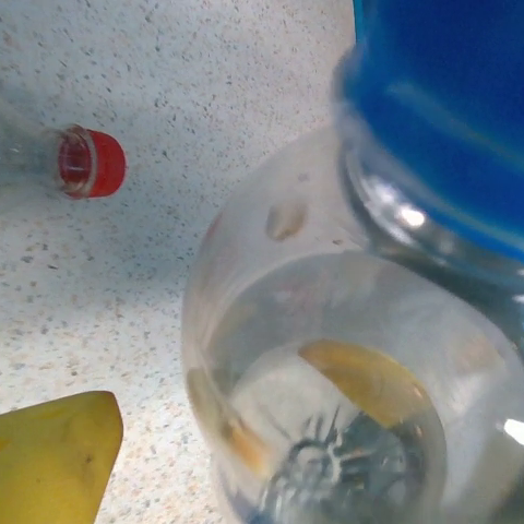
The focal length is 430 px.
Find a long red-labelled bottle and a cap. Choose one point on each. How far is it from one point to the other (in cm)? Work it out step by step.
Long red-labelled bottle: pixel (13, 157), depth ≈ 19.2 cm
Cap: pixel (91, 157), depth ≈ 17.8 cm
Gap across the image ≈ 4.3 cm
Depth gap = 19.2 - 17.8 = 1.4 cm
Straight-line distance = √(gap across the image² + depth gap²) = √(4.3² + 1.4²) = 4.5 cm
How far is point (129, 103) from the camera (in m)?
0.251
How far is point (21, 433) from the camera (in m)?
0.071
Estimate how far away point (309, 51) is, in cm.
46.9
